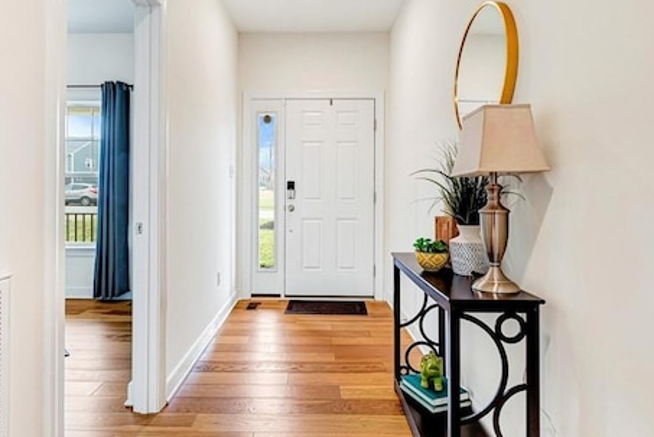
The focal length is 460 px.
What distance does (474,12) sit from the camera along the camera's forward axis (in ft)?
7.13

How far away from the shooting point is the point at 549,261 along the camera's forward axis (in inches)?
60.5

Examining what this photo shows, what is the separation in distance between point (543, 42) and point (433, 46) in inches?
55.6

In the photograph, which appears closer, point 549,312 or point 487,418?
point 549,312

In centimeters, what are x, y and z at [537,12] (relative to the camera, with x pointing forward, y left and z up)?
(157, -71, 70)

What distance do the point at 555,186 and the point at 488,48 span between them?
2.55 feet

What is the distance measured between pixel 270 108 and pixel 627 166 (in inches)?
145

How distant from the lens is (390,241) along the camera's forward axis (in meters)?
4.38

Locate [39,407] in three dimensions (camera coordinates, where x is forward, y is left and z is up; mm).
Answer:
(1240, 791, -518)

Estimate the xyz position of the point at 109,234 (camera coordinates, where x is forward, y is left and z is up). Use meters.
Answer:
(4.40, 2.15, -0.15)

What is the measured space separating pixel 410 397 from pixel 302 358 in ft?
2.84

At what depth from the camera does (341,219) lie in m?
4.57

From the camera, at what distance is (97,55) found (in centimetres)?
441

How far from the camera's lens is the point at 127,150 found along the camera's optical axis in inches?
174

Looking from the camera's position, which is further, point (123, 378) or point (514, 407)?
point (123, 378)

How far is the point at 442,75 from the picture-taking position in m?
2.68

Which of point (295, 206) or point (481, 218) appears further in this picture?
point (295, 206)

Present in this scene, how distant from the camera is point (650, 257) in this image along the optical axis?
1.09m

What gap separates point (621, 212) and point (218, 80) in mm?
2996

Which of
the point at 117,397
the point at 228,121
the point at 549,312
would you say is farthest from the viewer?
the point at 228,121

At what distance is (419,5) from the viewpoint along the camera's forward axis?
10.7ft

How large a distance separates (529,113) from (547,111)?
133 millimetres

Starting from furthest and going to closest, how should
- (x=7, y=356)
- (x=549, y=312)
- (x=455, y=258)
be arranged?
(x=455, y=258) > (x=549, y=312) > (x=7, y=356)
